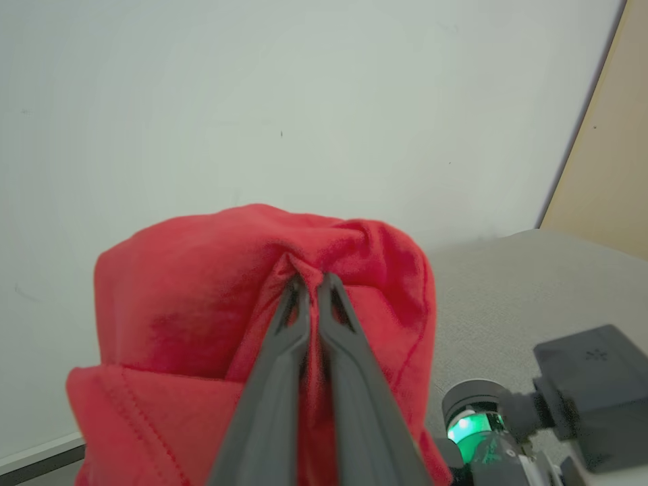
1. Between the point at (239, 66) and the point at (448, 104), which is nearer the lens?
It looks like the point at (239, 66) is nearer.
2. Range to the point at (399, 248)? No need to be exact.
The point at (399, 248) sits about 10cm away.
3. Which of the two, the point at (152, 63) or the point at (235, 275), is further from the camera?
The point at (152, 63) is farther.
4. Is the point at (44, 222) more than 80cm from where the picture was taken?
No.
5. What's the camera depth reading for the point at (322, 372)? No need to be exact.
It's 8cm away.
